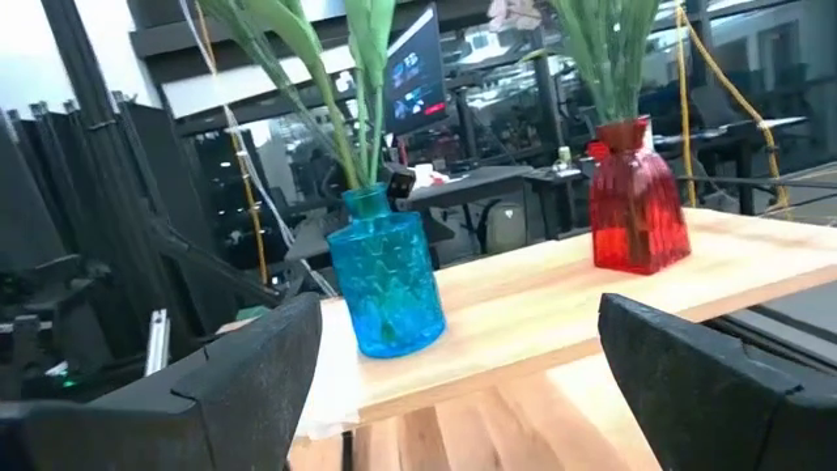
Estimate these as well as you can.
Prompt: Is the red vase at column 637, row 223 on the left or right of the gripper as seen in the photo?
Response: right

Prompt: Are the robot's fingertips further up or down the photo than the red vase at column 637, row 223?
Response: down

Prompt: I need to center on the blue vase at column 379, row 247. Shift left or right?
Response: left

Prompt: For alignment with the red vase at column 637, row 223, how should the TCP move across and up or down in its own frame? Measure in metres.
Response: 0.139 meters to the right, then 0.042 meters down

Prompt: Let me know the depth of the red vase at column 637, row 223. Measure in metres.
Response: 0.301 meters

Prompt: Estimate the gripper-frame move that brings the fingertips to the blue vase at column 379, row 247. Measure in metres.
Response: 0.040 meters to the left, then 0.043 meters down, then 0.146 meters forward

